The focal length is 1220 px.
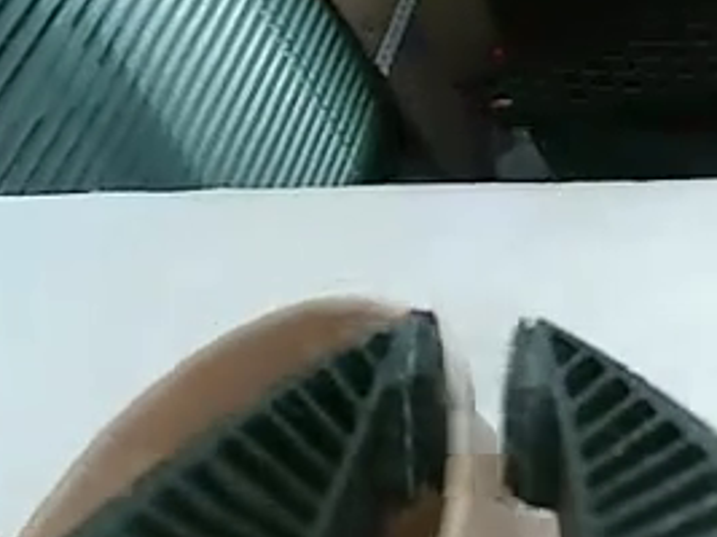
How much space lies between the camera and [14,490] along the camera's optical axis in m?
0.511

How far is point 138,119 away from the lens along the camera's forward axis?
1.145m

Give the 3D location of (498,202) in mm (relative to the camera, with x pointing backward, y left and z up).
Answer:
(-494, -57, 26)

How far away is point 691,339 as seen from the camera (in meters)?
0.427

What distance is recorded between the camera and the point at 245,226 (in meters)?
0.541

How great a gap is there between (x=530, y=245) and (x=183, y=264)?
0.158 meters

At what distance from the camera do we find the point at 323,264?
0.512m

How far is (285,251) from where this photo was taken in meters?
0.524

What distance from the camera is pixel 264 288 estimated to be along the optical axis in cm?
51.7

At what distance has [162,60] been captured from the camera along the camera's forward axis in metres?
1.168

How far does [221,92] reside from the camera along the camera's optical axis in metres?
1.246

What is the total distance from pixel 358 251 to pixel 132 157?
67.3 centimetres

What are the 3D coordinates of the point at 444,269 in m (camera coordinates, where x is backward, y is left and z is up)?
(-0.486, -0.034, -0.001)

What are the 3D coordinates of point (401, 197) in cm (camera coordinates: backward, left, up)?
(-51.5, -1.8, 3.0)
